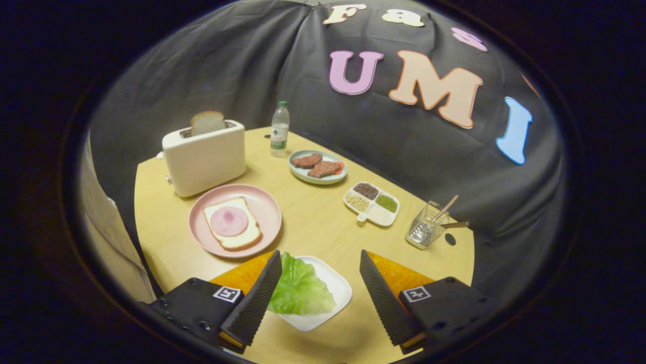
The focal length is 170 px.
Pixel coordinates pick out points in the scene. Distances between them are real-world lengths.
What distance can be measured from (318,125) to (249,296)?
875 millimetres

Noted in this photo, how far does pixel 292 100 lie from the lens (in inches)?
32.47

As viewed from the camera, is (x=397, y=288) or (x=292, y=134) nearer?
(x=397, y=288)

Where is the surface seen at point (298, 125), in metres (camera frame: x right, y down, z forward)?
(-0.164, -0.417, 0.887)

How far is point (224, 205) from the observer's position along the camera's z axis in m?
0.313

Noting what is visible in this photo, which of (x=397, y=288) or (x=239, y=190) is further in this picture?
(x=239, y=190)

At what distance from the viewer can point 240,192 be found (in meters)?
0.364

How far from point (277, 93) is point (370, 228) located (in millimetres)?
1003

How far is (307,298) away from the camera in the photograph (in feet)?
0.669

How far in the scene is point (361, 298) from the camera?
9.25 inches

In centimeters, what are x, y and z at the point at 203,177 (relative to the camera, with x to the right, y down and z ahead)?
(-29.7, -3.0, 31.9)

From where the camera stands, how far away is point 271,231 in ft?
1.032

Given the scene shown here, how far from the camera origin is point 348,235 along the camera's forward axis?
0.367 meters

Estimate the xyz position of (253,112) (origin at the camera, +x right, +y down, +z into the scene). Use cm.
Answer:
(-45.5, -54.3, 85.1)

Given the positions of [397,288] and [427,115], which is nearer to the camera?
[397,288]

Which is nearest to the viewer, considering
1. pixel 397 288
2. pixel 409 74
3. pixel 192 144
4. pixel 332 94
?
pixel 397 288

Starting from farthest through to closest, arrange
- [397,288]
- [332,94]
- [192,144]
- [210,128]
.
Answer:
[332,94], [210,128], [192,144], [397,288]

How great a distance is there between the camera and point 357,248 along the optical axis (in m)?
0.341

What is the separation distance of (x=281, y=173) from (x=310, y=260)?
1.117ft

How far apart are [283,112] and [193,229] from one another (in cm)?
46.6

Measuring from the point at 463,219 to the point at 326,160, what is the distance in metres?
0.660

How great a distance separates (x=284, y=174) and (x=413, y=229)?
422 mm

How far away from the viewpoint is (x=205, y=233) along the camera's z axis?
251 mm
